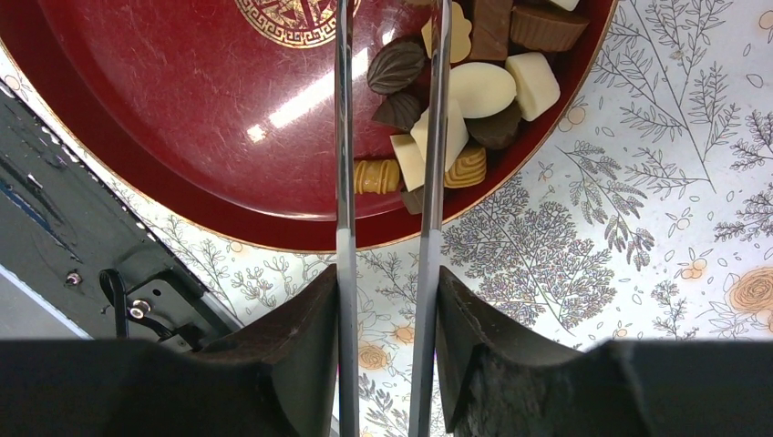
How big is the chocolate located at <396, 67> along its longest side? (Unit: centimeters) 3.2
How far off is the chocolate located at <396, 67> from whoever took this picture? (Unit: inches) 7.9
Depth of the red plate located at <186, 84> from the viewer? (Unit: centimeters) 22.4
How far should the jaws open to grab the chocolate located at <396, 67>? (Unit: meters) 0.022
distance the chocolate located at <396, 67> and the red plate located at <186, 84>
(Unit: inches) 4.8
